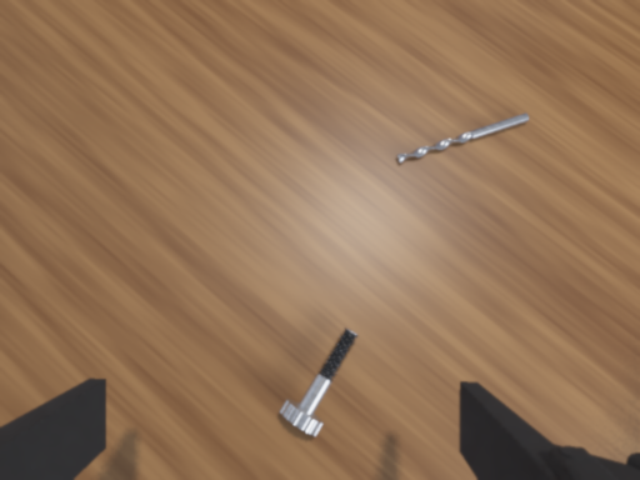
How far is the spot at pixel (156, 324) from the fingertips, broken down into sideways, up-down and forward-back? 6.6cm left / 1.0cm up / 8.3cm forward
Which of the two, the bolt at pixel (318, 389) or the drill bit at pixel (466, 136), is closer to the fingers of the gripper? the bolt
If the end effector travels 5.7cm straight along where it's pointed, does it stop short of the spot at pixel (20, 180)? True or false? true
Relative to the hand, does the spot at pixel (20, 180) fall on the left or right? left
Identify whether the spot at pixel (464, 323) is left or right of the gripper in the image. right
